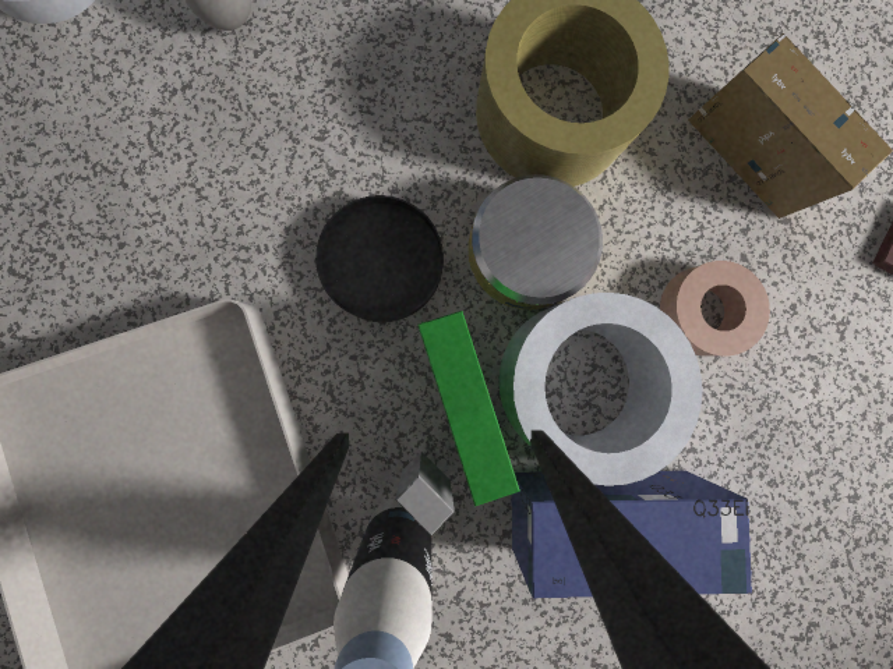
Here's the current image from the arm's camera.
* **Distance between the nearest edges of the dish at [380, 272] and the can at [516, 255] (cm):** 2
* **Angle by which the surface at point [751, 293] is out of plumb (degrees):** 89
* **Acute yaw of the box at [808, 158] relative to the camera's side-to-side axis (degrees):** 48
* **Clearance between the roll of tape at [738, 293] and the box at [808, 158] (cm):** 6
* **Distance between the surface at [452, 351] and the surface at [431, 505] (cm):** 9
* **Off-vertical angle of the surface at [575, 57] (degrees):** 0
